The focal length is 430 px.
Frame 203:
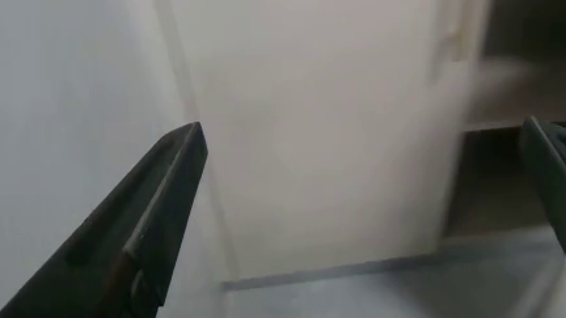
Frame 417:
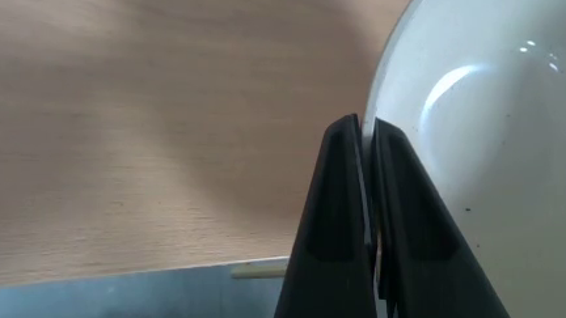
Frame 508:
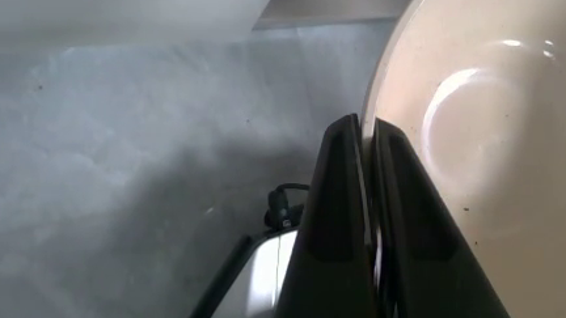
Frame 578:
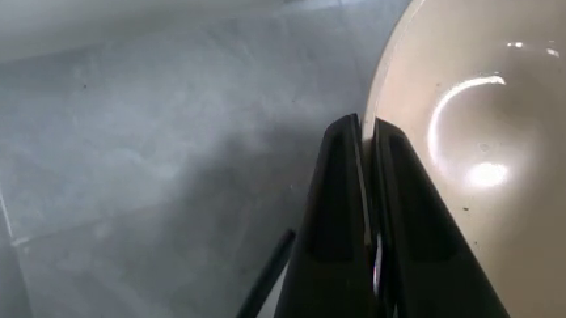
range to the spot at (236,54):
66 cm
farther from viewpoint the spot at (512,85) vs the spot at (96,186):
the spot at (96,186)
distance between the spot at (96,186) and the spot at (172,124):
14 cm
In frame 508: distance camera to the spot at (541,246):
16 cm
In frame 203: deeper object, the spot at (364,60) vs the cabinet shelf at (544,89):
the cabinet shelf at (544,89)
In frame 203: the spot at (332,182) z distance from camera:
68 cm
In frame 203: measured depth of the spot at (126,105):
44 cm
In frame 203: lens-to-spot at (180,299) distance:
56 cm
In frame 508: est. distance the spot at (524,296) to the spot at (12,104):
68 cm
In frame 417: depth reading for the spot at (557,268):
15 cm
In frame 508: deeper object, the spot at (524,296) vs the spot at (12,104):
the spot at (12,104)
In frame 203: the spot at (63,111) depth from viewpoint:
31 cm
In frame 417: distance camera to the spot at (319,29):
18 cm
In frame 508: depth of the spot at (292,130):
75 cm
